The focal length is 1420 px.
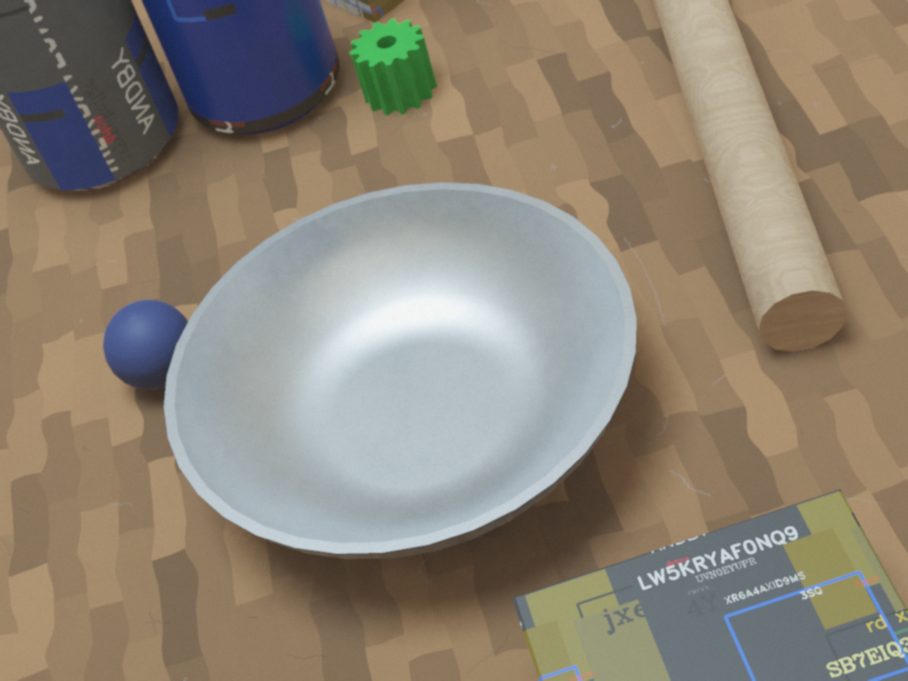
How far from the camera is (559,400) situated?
40.5 centimetres

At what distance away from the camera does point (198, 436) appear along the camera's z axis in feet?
1.312

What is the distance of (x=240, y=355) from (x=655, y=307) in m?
0.126

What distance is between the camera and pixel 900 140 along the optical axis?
457 millimetres

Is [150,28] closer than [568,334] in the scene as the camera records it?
No

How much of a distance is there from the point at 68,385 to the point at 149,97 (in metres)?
0.115

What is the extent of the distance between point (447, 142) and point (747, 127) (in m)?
0.113

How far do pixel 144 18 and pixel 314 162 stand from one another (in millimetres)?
137

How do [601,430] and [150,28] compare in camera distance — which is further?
[150,28]

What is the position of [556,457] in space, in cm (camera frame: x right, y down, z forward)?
(2.8, 3.2, 38.5)

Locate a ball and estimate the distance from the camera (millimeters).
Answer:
[143, 342], 431 millimeters

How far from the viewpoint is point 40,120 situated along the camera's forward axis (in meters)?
0.494

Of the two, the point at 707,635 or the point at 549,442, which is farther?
the point at 549,442

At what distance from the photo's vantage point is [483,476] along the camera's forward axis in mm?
397

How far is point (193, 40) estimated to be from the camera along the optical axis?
49.1cm

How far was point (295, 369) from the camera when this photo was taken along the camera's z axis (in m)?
0.434

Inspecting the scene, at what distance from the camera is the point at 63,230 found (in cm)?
51.4

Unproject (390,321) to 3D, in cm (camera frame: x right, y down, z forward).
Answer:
(-2.0, -0.6, 44.3)
